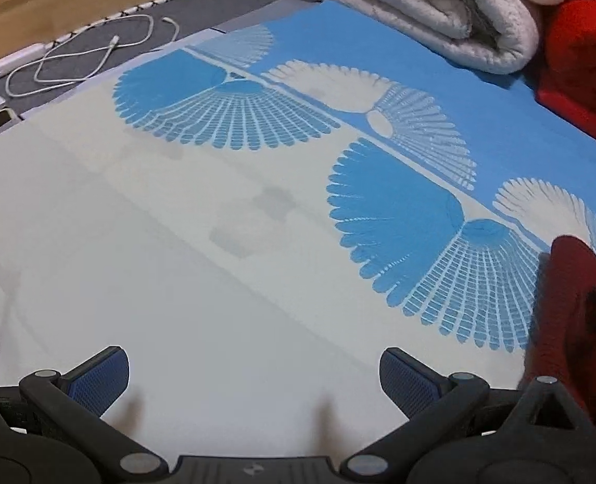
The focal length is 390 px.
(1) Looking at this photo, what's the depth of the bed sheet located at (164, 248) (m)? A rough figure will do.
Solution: 0.27 metres
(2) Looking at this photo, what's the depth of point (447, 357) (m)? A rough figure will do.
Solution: 0.25 metres
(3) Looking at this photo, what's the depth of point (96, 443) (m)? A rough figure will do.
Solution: 0.06 metres
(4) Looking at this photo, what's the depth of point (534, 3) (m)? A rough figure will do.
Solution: 0.52 metres
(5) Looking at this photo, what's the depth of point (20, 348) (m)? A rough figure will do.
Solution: 0.21 metres
